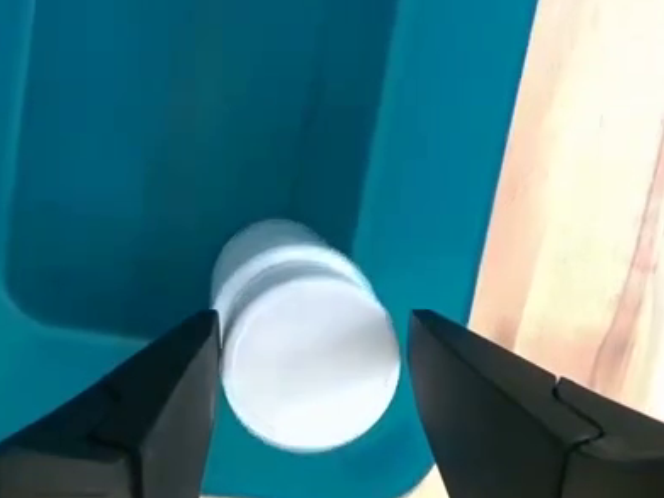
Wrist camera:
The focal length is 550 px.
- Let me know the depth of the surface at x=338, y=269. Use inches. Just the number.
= 4.5
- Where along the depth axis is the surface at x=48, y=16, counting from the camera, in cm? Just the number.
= 15.0
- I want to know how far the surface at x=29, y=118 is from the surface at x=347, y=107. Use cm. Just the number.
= 9.5
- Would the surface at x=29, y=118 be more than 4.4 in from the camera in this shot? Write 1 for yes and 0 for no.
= 1
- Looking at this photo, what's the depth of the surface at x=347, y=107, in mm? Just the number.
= 172
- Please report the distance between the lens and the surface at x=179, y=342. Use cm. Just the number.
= 8.8
